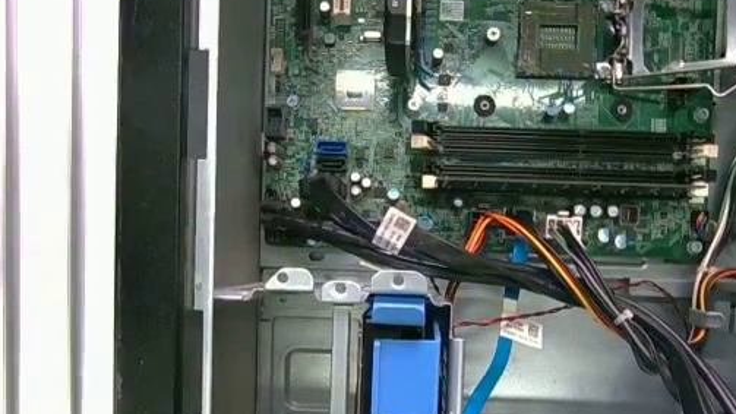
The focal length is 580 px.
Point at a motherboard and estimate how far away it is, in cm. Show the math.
Pixel: (442, 69)
Edges: (266, 82), (713, 97)
Size in the image = √((713 − 266)² + (97 − 82)²) = 447 px
True size ≈ 24.6 cm
Distance from the camera = focal length × true size / size in the image = 580 × 24.6 / 447 = 31.9 cm
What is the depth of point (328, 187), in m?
0.267
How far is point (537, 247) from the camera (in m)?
0.274
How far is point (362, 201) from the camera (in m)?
0.319
